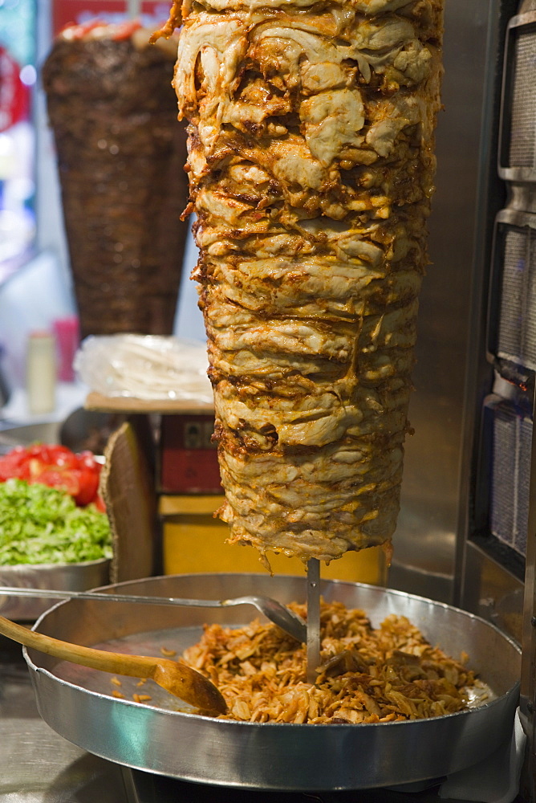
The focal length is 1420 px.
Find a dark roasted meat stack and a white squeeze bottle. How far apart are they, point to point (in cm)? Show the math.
Dark roasted meat stack: at (119, 174), depth ≈ 229.1 cm
White squeeze bottle: at (41, 372), depth ≈ 296.7 cm
Offset across the image ≈ 38.6 cm
Depth offset = 296.7 - 229.1 = 67.6 cm
Straight-line distance = √(offset across the image² + depth offset²) = √(38.6² + 67.6²) = 77.8 cm
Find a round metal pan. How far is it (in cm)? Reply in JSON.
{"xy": [265, 743], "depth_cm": 118.1}
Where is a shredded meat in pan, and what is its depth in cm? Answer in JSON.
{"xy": [342, 676], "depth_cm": 130.6}
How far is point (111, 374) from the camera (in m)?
1.934
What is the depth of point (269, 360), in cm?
117.4
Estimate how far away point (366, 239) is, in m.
1.151
